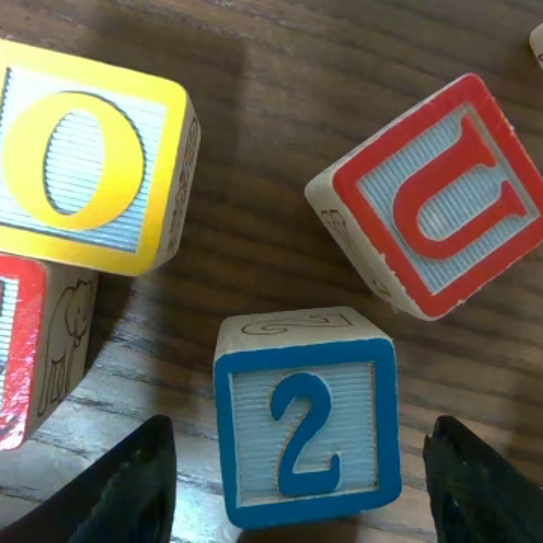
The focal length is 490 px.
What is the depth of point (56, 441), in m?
0.103
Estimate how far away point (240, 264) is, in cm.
10.5
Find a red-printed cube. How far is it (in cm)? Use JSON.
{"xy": [436, 208], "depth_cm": 7.8}
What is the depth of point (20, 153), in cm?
6.8
